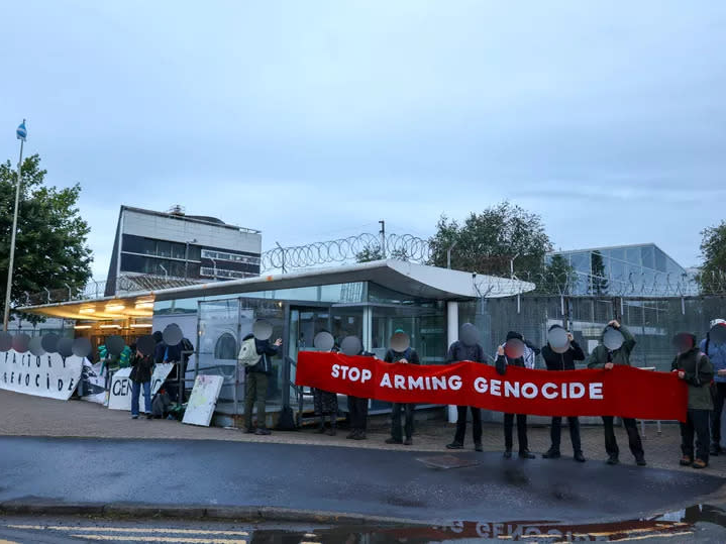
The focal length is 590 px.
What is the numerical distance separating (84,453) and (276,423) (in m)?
3.71

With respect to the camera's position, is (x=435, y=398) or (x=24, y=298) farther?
(x=24, y=298)

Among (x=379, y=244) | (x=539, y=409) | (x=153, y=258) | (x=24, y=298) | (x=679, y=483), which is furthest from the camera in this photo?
(x=153, y=258)

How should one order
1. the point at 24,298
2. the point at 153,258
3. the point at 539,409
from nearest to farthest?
the point at 539,409
the point at 24,298
the point at 153,258

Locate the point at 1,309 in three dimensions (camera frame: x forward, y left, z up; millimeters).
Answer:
(29732, 18364, -1902)

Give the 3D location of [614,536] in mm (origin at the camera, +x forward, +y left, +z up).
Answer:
(5694, -2430, -2558)

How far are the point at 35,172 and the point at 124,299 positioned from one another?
17.5 m

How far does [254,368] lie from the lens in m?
11.0

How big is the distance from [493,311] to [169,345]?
24.5 ft

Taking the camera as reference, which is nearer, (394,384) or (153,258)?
(394,384)

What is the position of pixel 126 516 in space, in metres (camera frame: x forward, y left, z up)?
(6.31, 2.55, -2.63)

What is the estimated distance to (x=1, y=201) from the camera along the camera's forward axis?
29.1 metres

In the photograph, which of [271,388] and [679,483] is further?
[271,388]

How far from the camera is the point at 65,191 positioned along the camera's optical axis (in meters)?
36.1

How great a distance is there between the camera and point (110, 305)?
22.7m

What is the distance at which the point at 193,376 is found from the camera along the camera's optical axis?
13281mm

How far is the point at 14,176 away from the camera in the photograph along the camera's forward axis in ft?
103

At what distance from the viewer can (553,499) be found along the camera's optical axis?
271 inches

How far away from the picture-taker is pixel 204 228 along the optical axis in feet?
159

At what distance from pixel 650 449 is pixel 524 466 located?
9.43ft

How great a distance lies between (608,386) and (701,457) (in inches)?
61.7

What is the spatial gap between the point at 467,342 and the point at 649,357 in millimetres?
4853

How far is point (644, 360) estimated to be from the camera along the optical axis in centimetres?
1265
